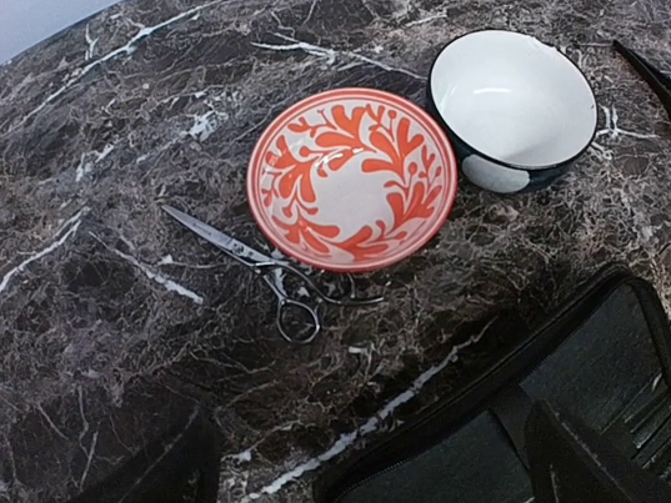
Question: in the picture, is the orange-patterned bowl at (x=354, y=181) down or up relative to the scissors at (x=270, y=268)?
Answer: up

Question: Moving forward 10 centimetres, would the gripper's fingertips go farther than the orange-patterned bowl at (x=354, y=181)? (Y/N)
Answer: N

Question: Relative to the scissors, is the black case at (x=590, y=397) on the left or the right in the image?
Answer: right

